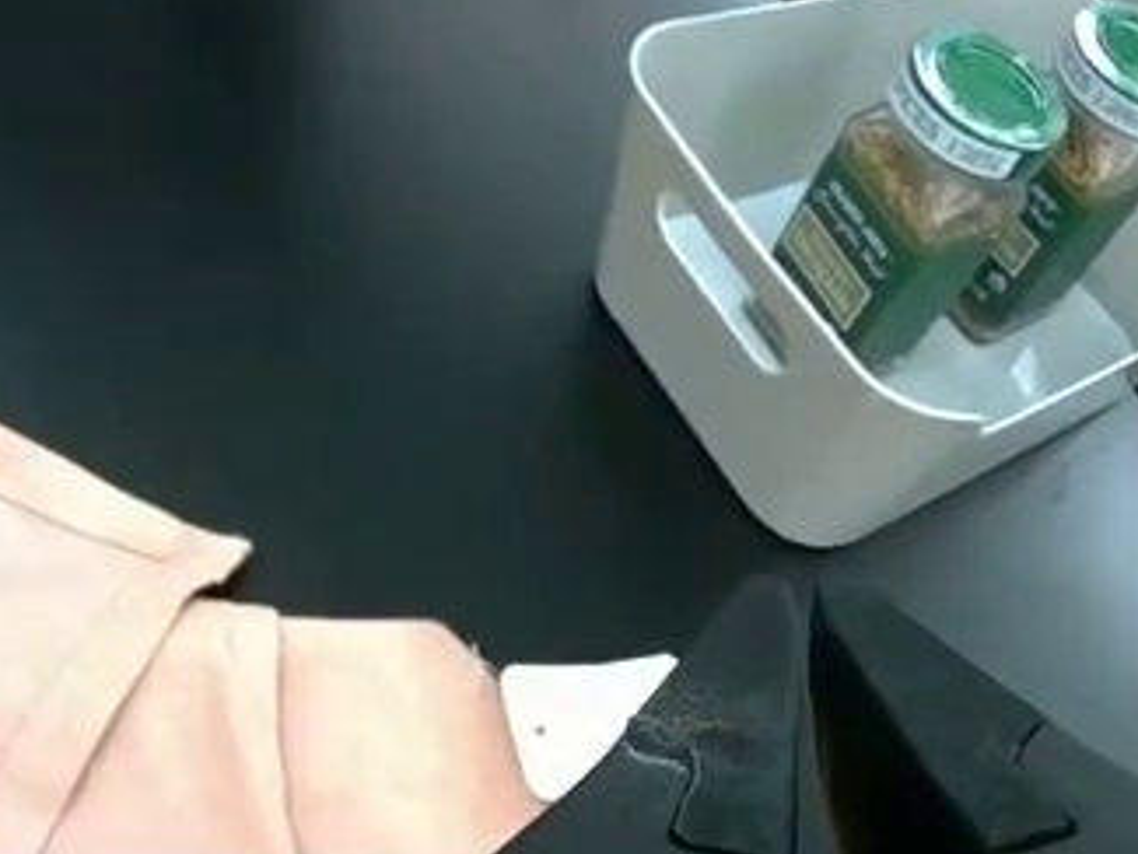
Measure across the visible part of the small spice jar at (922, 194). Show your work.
Real size ≈ 5.0 cm
Endpoints: (841, 136), (992, 244)
Apparent size = √((992 − 841)² + (244 − 136)²) = 186 px
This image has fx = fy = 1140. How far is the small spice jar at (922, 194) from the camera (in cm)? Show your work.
Distance from the camera = focal length × real size ÷ apparent size = 1140 × 5.0 ÷ 186 = 30.6 cm
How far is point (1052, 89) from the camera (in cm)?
29.6
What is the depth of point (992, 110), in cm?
28.3
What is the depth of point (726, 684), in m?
0.081
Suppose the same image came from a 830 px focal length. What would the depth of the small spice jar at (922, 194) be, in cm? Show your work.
Distance from the camera = focal length × real size ÷ apparent size = 830 × 5.0 ÷ 186 = 22.3 cm
